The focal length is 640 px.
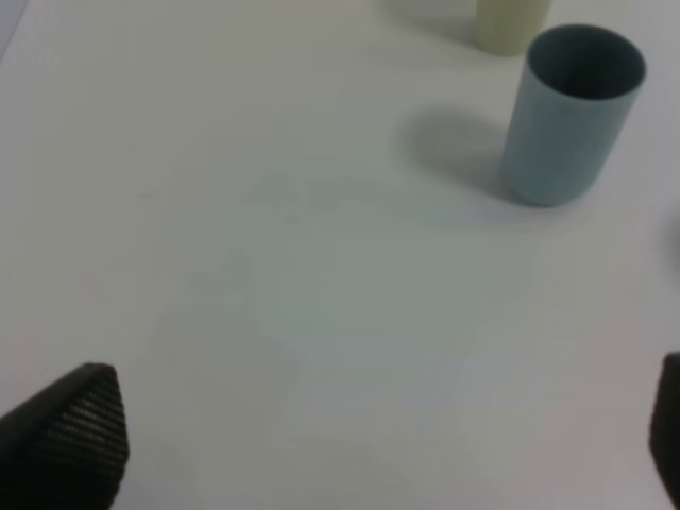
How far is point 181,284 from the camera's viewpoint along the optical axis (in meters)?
0.417

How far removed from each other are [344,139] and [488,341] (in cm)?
19.5

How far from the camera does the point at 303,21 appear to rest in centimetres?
58.6

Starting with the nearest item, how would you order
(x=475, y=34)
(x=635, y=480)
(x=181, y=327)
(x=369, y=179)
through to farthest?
(x=635, y=480)
(x=181, y=327)
(x=369, y=179)
(x=475, y=34)

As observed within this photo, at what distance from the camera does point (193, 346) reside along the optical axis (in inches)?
15.29

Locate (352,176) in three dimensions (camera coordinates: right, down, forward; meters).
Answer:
(0.010, -0.054, 0.470)

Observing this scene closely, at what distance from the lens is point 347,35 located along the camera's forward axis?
0.572m

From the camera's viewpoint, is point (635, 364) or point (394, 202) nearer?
point (635, 364)

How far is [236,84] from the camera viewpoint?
534 mm

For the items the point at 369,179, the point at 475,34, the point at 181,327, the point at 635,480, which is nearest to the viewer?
the point at 635,480

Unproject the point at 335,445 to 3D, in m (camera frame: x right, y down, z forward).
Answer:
(-0.002, 0.104, 0.348)

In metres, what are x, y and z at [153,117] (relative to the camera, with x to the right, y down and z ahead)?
(-0.146, -0.105, 0.512)

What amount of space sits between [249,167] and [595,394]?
0.912 feet

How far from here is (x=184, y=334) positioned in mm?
394

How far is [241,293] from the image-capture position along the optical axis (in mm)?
411

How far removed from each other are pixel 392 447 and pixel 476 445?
0.045 meters

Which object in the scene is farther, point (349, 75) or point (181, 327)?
point (349, 75)

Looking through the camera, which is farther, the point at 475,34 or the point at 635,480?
the point at 475,34

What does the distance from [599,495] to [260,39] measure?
0.440m

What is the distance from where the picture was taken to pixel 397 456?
344 millimetres

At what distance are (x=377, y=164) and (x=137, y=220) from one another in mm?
176

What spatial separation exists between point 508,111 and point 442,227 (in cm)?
13.1

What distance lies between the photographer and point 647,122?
19.59 inches
